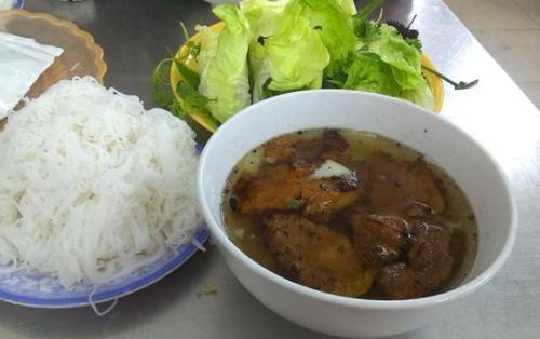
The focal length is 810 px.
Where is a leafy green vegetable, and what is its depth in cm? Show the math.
Position in the image: (227, 65)
Edges: (221, 121), (232, 5)
Size in pixels = sqrt((232 - 221)^2 + (121 - 5)^2) = 117 px
Actual size ≈ 7.7 cm
Depth = focal length * actual size / size in pixels = 810 * 7.7 / 117 = 53.3 cm
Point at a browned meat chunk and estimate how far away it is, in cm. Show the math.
Position in the image: (295, 192)
Edges: (233, 190), (359, 195)
Size in pixels = sqrt((359 - 233)^2 + (195 - 190)^2) = 126 px
Actual size ≈ 6.7 cm
Depth = focal length * actual size / size in pixels = 810 * 6.7 / 126 = 43.1 cm
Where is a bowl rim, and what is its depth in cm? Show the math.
Position in the image: (341, 299)
Edges: (197, 182), (510, 252)
Size in pixels = sqrt((510 - 197)^2 + (252 - 182)^2) = 321 px
Actual size ≈ 14.4 cm
Depth = focal length * actual size / size in pixels = 810 * 14.4 / 321 = 36.3 cm
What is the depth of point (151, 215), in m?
0.462
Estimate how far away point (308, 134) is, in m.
0.469
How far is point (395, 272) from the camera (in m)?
0.395
